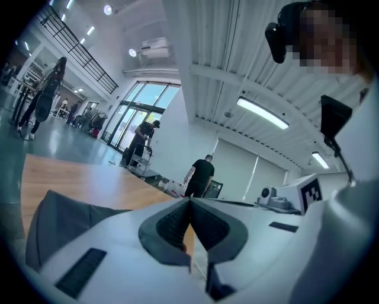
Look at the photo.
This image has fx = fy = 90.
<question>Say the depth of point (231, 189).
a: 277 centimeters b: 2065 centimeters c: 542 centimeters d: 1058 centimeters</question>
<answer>a</answer>
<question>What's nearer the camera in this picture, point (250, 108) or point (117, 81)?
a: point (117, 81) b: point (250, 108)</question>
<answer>b</answer>
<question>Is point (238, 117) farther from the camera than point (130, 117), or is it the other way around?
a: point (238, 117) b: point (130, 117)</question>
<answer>b</answer>
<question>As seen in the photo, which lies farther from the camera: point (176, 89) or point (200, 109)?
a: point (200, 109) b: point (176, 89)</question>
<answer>b</answer>
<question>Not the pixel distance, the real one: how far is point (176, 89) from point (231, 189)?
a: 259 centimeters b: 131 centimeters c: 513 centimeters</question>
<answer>c</answer>
